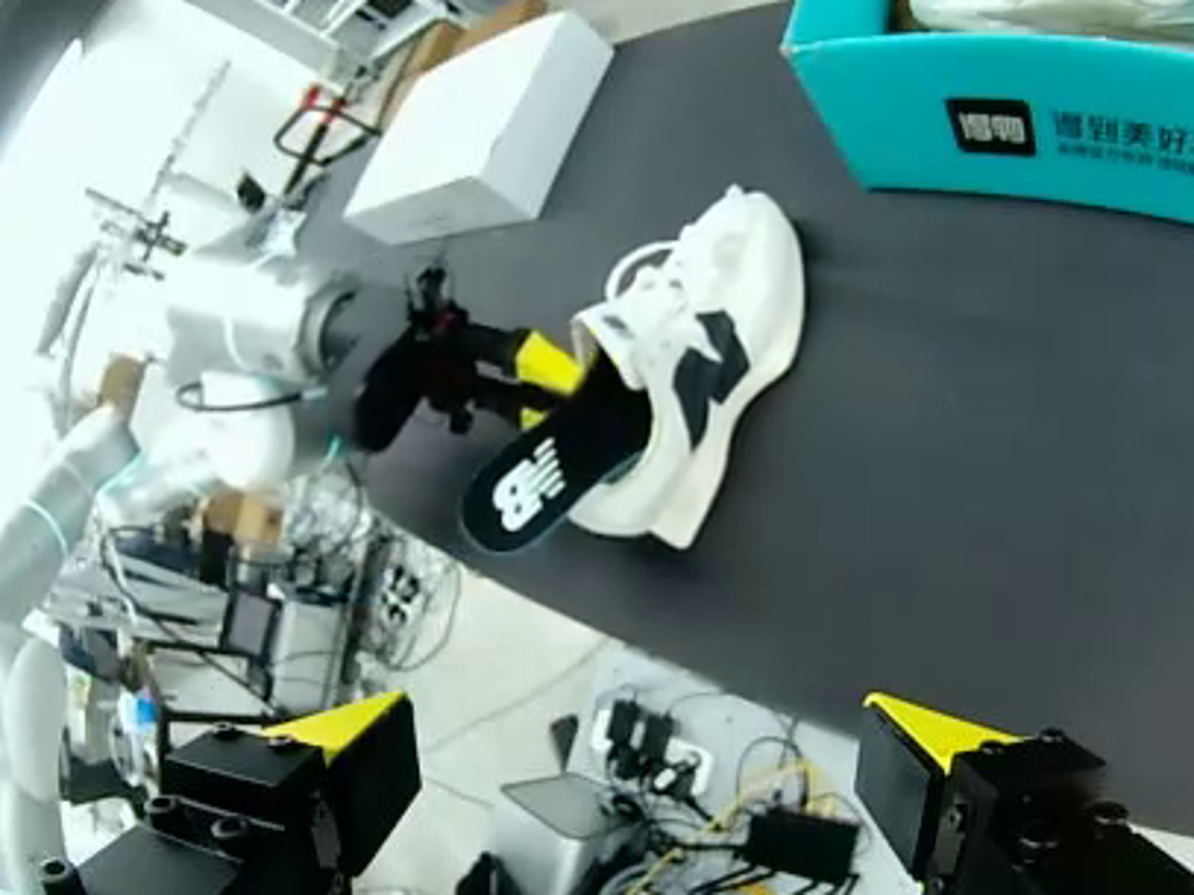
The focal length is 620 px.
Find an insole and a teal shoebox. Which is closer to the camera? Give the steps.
Insole: pixel (594, 432), depth ≈ 38.8 cm
Teal shoebox: pixel (913, 133), depth ≈ 35.1 cm
Comparison: 35.1 < 38.8
Closer: teal shoebox
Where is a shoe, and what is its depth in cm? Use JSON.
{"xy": [699, 321], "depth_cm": 41.8}
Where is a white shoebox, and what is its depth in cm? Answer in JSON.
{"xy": [470, 154], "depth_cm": 63.0}
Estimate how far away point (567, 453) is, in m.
0.38
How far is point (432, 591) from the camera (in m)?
1.81
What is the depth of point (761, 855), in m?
0.96
